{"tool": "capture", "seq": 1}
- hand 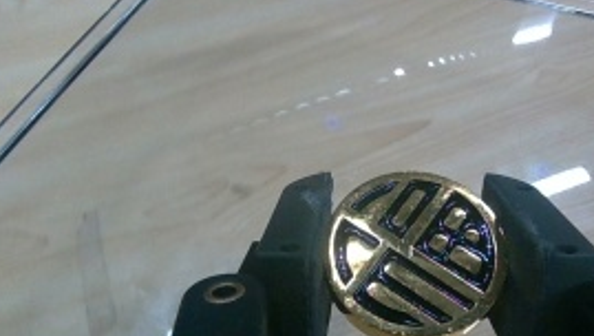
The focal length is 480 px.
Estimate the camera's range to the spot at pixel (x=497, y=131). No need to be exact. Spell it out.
Twenty-two centimetres
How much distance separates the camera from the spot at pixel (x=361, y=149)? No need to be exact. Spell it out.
Twenty-two centimetres
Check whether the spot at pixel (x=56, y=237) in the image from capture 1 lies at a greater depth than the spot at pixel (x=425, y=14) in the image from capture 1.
No
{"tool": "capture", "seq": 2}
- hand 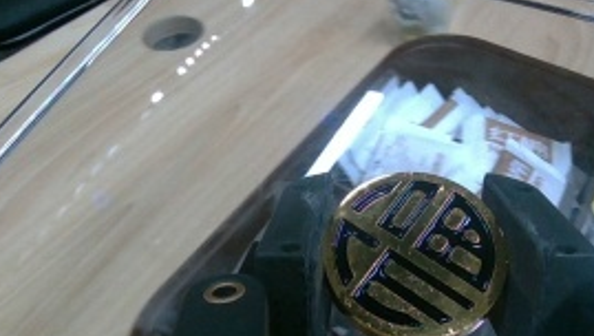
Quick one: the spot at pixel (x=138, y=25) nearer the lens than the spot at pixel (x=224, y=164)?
No
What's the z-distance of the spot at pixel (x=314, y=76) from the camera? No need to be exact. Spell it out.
Thirty-six centimetres
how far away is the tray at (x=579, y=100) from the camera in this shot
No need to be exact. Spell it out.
Twenty-five centimetres
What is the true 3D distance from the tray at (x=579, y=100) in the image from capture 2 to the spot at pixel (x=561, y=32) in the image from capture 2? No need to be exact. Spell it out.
Fifteen centimetres
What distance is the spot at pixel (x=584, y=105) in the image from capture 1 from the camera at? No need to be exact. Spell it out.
Twenty-two centimetres
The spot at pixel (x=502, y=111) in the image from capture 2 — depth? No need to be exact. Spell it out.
Twenty-eight centimetres
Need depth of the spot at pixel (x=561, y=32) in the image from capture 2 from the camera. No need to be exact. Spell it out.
Thirty-seven centimetres
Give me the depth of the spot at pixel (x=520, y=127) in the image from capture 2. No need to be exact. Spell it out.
Twenty-seven centimetres
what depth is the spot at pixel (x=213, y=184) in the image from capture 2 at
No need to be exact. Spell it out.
Thirty centimetres
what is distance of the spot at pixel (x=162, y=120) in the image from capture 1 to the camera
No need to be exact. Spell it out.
Twenty-four centimetres
